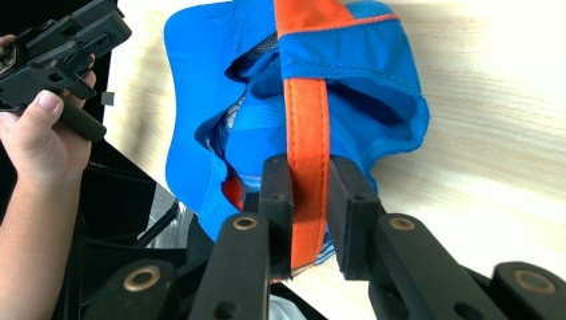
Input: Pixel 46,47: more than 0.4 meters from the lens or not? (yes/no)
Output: no
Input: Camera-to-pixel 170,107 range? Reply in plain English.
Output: The camera is 0.33 meters from pixel 170,107.
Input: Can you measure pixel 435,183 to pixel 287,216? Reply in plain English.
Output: approx 0.11 meters
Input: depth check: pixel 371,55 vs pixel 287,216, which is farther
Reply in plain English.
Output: The more distant is pixel 371,55.
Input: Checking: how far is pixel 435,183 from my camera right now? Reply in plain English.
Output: It's about 0.15 meters away.
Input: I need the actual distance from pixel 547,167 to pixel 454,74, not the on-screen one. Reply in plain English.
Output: Straight line: 0.06 meters.
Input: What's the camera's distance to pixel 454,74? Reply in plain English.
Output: The depth is 0.14 meters.
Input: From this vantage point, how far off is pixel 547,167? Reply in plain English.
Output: That's 0.12 meters.
